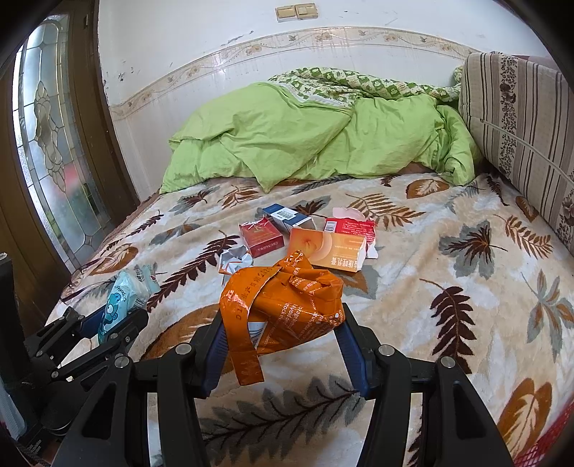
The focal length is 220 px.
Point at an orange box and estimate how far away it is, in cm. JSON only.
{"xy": [343, 252], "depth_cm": 27.2}
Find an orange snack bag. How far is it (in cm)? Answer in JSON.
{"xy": [283, 305], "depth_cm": 9.9}
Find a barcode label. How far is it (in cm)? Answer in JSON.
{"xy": [283, 214], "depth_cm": 37.3}
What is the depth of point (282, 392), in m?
0.16
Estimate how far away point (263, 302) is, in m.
0.10
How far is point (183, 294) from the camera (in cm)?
29.3
